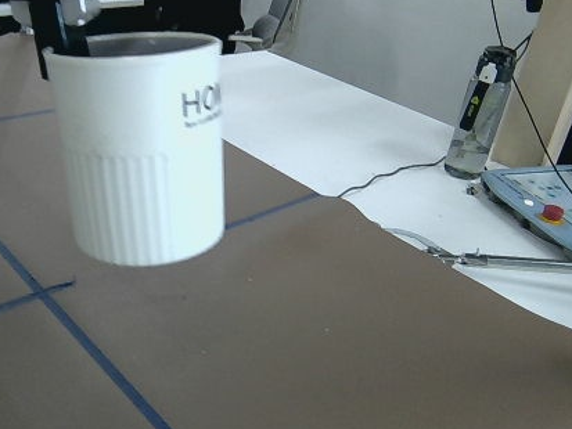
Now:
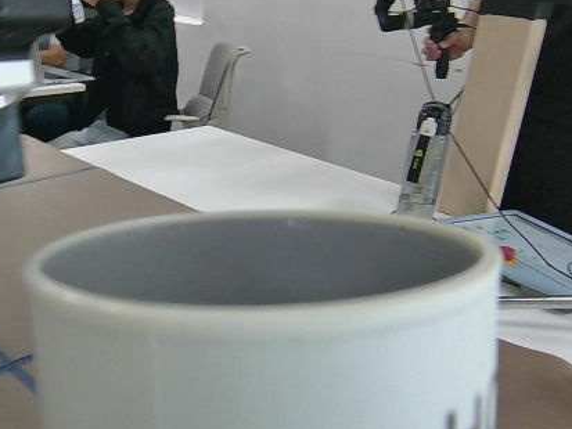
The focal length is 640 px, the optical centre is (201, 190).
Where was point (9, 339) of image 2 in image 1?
[42, 267]
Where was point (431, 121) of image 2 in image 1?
[492, 67]
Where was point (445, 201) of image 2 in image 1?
[499, 150]
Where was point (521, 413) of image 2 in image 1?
[530, 386]
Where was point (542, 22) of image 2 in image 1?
out of view
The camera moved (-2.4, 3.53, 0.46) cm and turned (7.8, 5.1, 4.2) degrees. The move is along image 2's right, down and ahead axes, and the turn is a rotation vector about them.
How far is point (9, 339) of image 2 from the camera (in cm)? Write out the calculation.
Same point in image 1: (42, 267)
Lens distortion: small
Corrected for the turn = (42, 267) rotated by (-7.8, -5.1, -4.2) degrees = (-16, 375)
Shift in y = 375 - 339 = 36 px
Pixels from centre = 375 - 190 = 185 px
Depth = (focal length · move down - pixels from centre · move ahead) / shift = (640 · 3.53 - 185 · 0.46) / 36 = (2259.2 - 85.1) / 36 = 2174.1 / 36 = 60.4 cm
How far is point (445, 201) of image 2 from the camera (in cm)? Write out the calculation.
Same point in image 1: (499, 150)
Lens distortion: small
Corrected for the turn = (499, 150) rotated by (-7.8, -5.1, -4.2) degrees = (431, 218)
Shift in y = 218 - 201 = 17 px
Pixels from centre = 218 - 190 = 28 px
Depth = (focal length · move down - pixels from centre · move ahead) / shift = (640 · 3.53 - 28 · 0.46) / 17 = (2259.2 - 12.88) / 17 = 2246.32 / 17 = 132.1 cm
